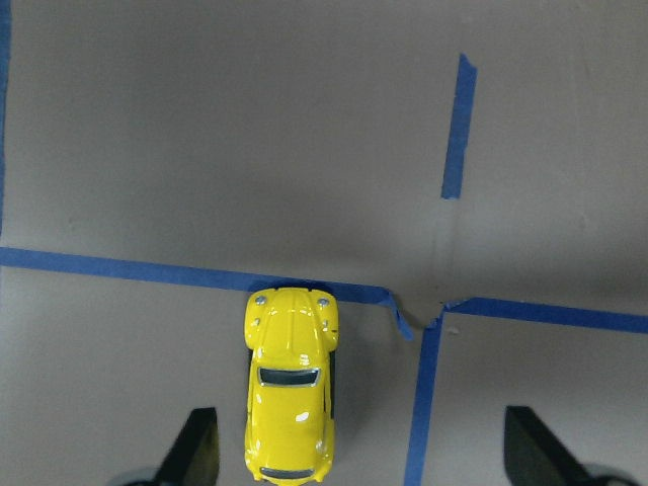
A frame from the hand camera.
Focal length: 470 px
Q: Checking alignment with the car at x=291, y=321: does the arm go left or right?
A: left
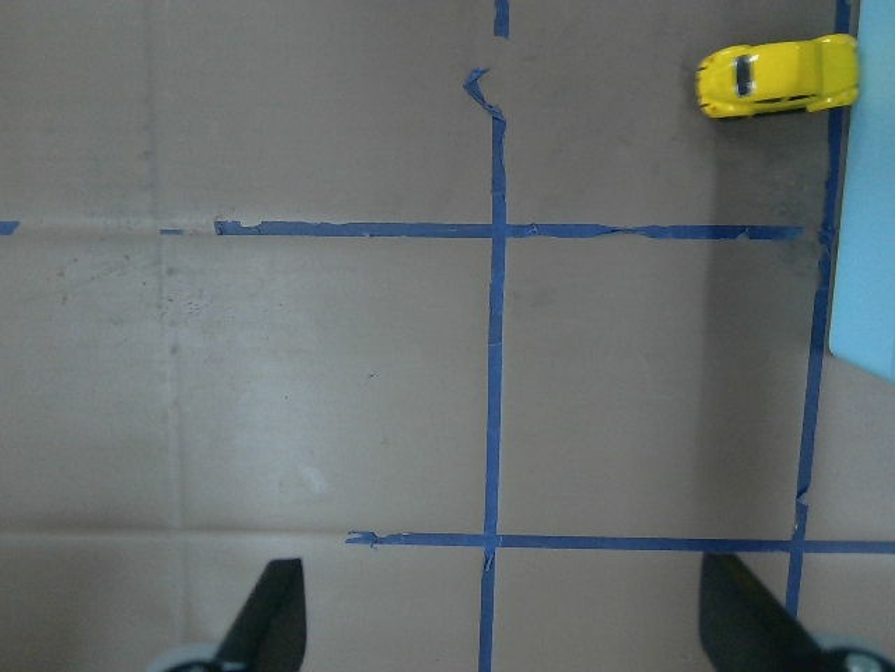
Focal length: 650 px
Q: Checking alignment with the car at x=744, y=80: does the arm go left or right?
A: right
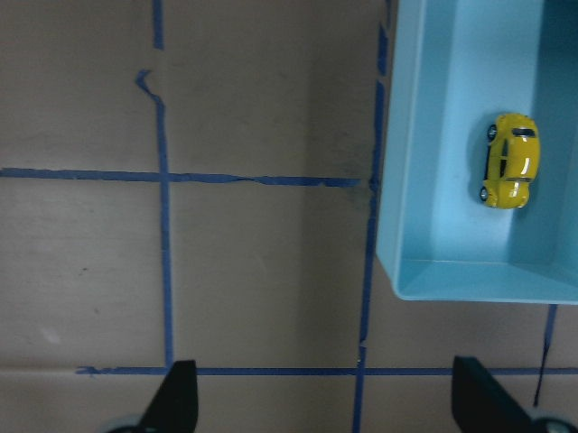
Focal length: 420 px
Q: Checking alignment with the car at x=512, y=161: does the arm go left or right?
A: right
